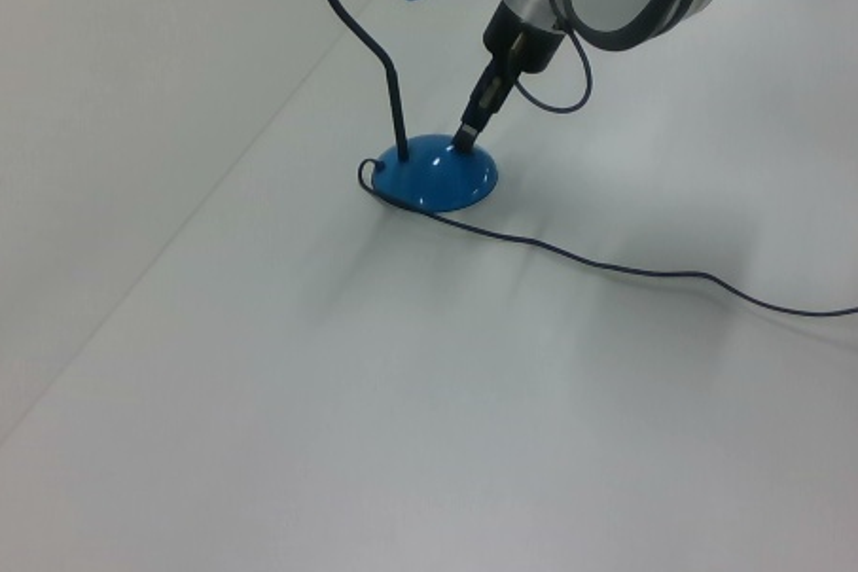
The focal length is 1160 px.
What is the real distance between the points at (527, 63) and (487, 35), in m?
0.05
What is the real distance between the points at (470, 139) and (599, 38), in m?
0.27
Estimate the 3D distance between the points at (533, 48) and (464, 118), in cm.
10.8
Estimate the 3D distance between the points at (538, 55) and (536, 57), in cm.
0.3
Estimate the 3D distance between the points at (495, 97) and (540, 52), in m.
0.07
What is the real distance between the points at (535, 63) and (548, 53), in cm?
1.6
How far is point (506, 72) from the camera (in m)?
1.16
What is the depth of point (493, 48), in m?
1.16
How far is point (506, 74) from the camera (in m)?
1.16
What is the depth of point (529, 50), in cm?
114.5
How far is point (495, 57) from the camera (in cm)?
116.1
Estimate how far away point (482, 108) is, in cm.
116.5
